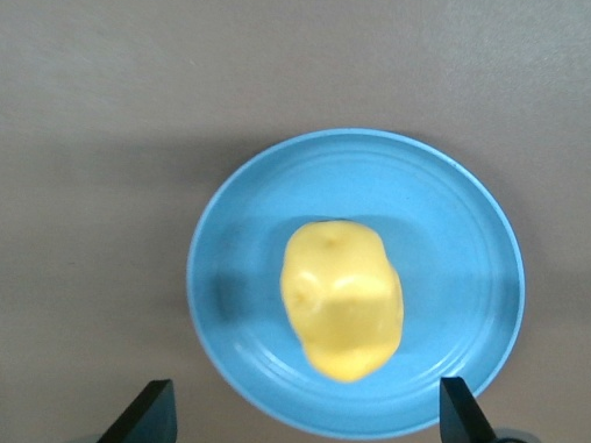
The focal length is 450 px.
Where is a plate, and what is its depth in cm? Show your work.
Pixel: (444, 230)
Endpoints: (187, 284), (524, 284)
Size in pixels = 524 - 187 = 337 px
Real size ≈ 20.6 cm
Distance = focal length × real size / size in pixels = 450 × 20.6 / 337 = 27.5 cm
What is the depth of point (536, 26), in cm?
24.2
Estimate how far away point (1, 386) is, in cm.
35.2
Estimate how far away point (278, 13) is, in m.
0.255
